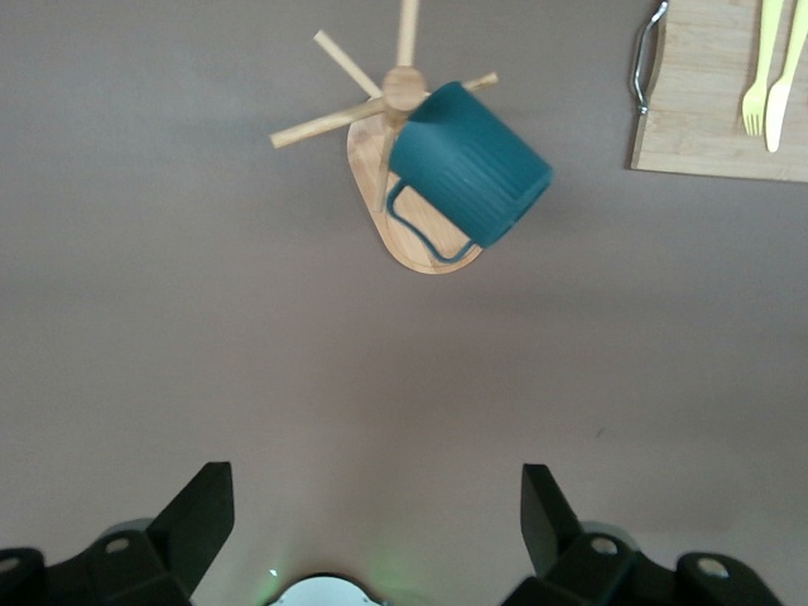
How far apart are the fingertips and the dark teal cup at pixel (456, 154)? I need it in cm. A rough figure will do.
About 23 centimeters from the dark teal cup at pixel (456, 154).
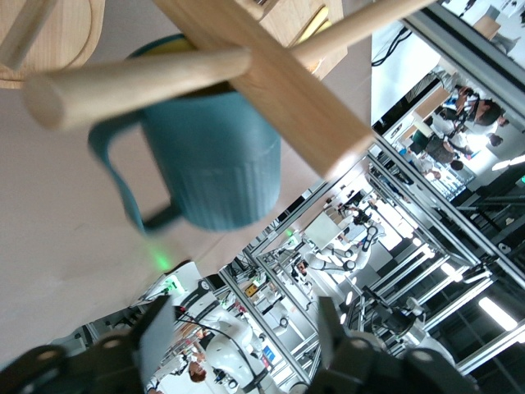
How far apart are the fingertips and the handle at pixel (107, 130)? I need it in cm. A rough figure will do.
About 11 centimeters from the handle at pixel (107, 130).
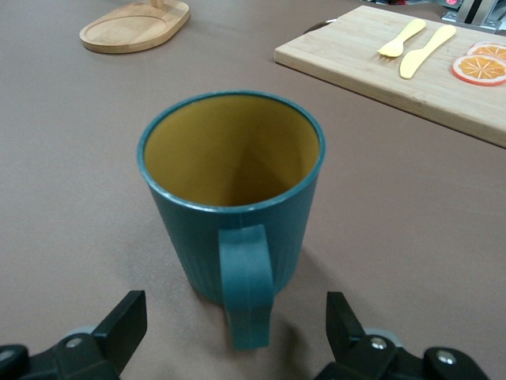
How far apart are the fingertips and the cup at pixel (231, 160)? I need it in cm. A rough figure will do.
About 9 centimeters from the cup at pixel (231, 160).
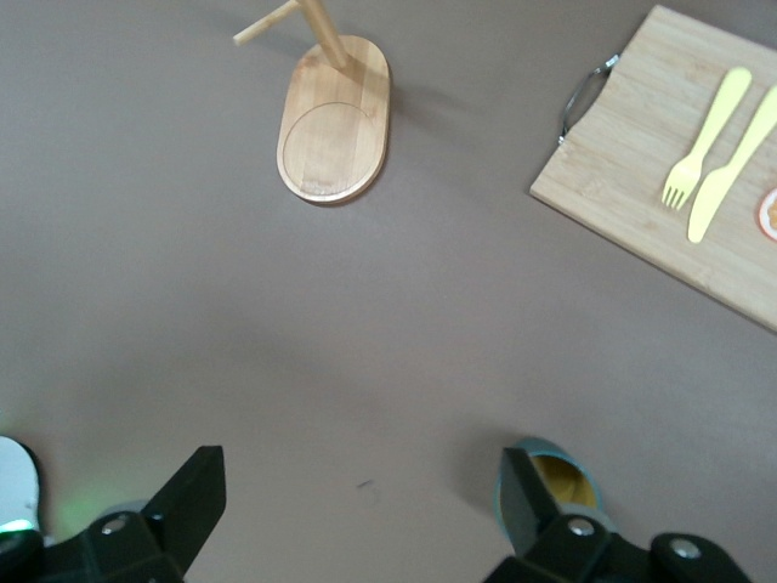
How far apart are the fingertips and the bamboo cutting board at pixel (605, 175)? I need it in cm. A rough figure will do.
About 43 centimeters from the bamboo cutting board at pixel (605, 175).
